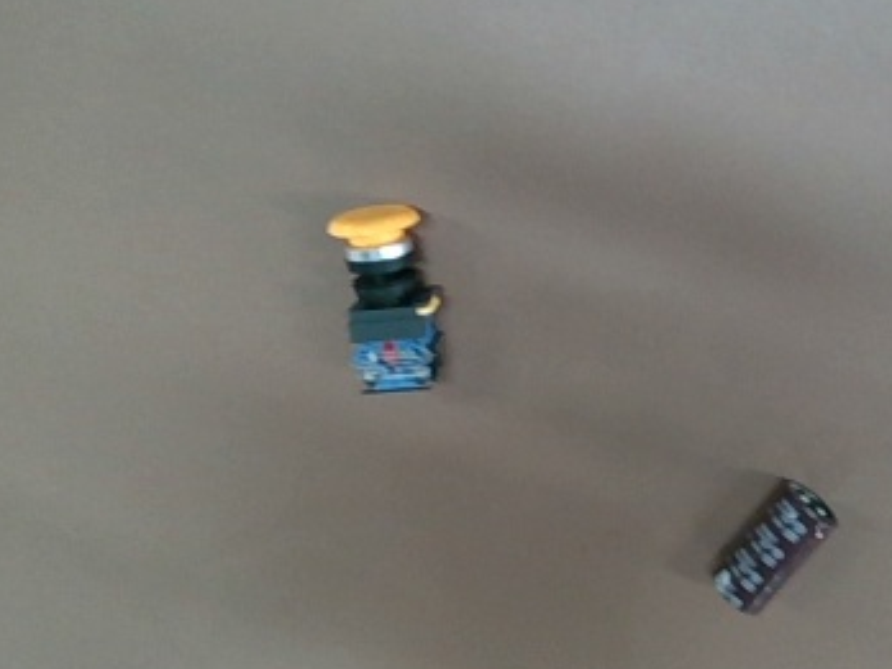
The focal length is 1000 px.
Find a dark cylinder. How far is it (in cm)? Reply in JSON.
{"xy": [790, 521], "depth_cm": 46.3}
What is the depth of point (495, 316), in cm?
46.3
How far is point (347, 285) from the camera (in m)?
0.462
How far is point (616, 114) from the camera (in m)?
0.429
